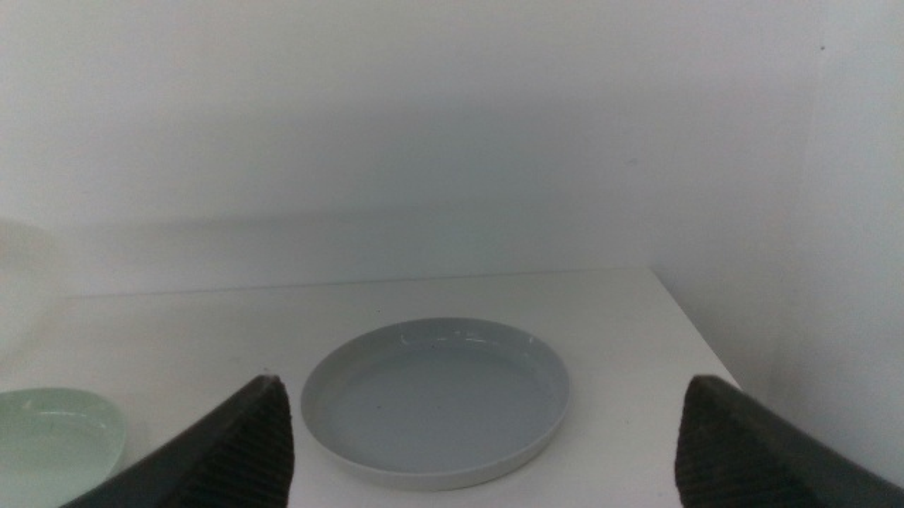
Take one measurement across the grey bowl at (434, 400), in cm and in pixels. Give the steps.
True span ≈ 18.0 cm
Opposite edges: (301, 403), (567, 403)
Span in the image = 567 - 301 = 266 px
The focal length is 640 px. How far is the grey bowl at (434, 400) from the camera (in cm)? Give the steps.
Depth = focal length × true span / span in the image = 640 × 18.0 / 266 = 43.3 cm
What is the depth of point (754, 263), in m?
0.672
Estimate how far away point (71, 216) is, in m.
0.639
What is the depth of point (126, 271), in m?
0.663
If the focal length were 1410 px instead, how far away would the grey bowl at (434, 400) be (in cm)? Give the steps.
Depth = focal length × true span / span in the image = 1410 × 18.0 / 266 = 95.4 cm
